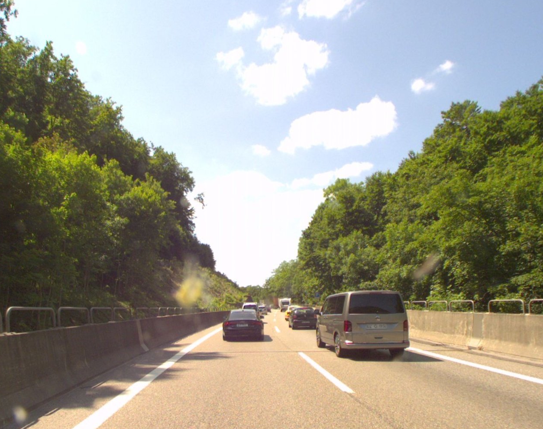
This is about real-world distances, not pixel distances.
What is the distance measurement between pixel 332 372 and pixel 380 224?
167ft

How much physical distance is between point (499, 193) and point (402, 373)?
63.1ft

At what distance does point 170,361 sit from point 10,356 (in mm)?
6088

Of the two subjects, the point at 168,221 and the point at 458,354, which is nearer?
the point at 458,354

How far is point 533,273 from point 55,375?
2181 cm

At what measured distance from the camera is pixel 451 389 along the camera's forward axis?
7344 mm

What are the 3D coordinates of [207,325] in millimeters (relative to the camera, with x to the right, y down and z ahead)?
(-5017, 8417, 31211)

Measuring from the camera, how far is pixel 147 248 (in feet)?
215

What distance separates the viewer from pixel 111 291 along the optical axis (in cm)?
5708

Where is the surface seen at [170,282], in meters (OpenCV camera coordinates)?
(-18.87, 12.38, 75.52)

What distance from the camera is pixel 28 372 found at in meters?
5.81

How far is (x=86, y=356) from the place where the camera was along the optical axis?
837 cm

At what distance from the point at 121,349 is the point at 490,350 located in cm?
1111

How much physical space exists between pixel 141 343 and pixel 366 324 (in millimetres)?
7315

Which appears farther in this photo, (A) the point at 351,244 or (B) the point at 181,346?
(A) the point at 351,244

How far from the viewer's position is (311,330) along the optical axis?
2484cm

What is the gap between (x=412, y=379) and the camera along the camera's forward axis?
8.48 meters

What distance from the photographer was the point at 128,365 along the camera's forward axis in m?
10.1

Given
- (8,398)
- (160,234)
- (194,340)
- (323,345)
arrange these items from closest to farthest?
(8,398) < (323,345) < (194,340) < (160,234)

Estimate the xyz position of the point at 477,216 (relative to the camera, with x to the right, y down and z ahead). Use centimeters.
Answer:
(1106, 36, 2544)

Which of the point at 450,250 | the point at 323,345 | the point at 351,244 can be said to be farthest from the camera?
the point at 351,244

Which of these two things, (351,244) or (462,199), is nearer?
(462,199)

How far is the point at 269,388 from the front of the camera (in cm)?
739
